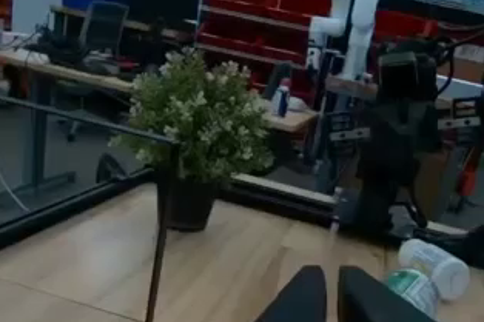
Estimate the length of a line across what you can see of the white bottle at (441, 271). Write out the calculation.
Real span: about 10.0 cm
Edge pixels: (406, 242), (465, 291)
Span in pixels = sqrt((465 - 406)^2 + (291 - 242)^2) = 77 px
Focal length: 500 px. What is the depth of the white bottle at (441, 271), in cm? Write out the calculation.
Depth = focal length * real span / span in pixels = 500 * 10.0 / 77 = 64.9 cm
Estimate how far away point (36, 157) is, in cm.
280.3
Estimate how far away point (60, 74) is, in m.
2.314
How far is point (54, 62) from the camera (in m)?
2.499
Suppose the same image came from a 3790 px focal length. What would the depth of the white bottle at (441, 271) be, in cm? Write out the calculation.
Depth = focal length * real span / span in pixels = 3790 * 10.0 / 77 = 492.2 cm
